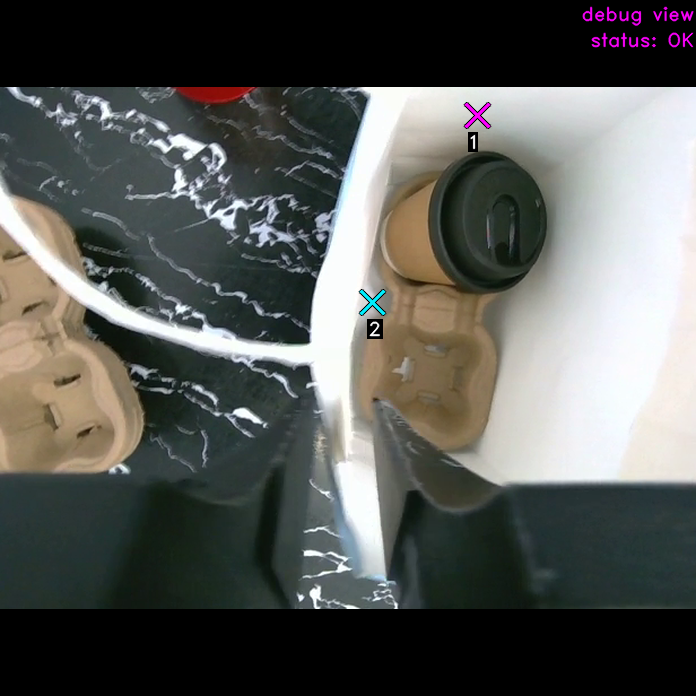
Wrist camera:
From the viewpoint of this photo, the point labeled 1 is 25.3 centimetres away.
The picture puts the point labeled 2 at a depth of 38.0 centimetres.
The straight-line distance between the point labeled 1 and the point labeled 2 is 16.7 centimetres.
